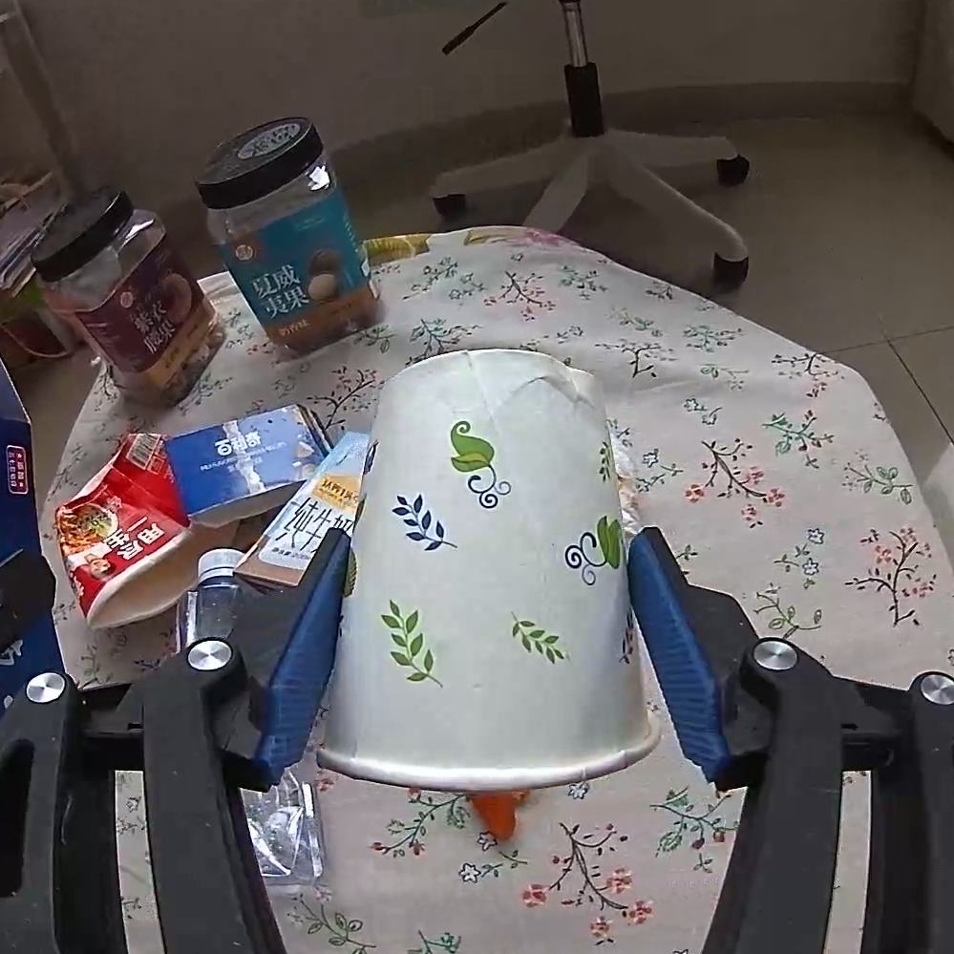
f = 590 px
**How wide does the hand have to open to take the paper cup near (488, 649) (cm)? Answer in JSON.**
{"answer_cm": 5.0}

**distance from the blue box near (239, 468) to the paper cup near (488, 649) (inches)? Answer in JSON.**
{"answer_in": 10.7}

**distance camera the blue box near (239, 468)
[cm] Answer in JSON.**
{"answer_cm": 31.5}

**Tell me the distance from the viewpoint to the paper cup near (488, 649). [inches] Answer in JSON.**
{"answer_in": 3.4}

